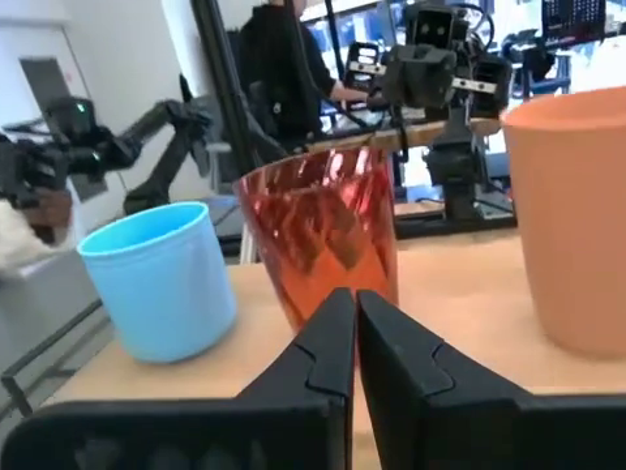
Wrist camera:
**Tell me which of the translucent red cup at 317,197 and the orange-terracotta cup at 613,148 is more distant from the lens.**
the translucent red cup

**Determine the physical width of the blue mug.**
about 0.079 metres

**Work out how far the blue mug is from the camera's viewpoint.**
about 0.250 metres

